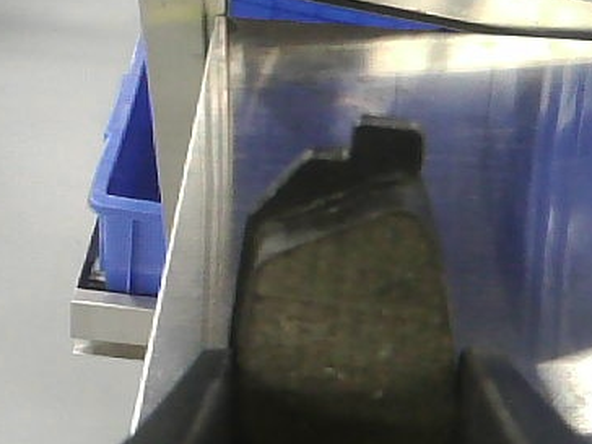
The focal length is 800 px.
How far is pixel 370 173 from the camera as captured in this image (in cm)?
11.0

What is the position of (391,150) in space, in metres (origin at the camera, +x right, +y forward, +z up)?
(0.013, 0.109, 0.010)

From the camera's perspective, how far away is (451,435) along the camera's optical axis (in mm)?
107

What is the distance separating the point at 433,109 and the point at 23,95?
4.765 ft

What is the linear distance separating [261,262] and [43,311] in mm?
1340

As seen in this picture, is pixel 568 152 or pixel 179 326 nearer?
pixel 179 326

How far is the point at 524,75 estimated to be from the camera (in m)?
0.575

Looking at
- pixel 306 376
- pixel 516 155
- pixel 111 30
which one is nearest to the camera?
pixel 306 376

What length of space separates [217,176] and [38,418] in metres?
0.878

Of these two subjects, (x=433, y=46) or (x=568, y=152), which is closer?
(x=568, y=152)

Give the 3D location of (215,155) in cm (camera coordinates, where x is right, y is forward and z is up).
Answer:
(-4.9, 49.7, 4.1)

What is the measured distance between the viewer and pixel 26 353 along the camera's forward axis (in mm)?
1313

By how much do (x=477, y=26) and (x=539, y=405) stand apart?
1.854 feet

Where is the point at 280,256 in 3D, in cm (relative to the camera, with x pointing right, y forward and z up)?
(-0.2, 10.7, -0.5)

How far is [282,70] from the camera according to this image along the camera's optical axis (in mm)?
563

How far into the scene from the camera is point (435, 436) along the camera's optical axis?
4.22 inches

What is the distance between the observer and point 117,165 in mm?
889

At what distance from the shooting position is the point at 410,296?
0.347 feet

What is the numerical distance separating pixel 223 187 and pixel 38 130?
1.349 meters

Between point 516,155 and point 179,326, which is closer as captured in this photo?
point 179,326

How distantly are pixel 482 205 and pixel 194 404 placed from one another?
15.58 inches

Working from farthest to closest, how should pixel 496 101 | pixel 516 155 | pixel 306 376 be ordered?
pixel 496 101, pixel 516 155, pixel 306 376

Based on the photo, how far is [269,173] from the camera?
1.597 ft
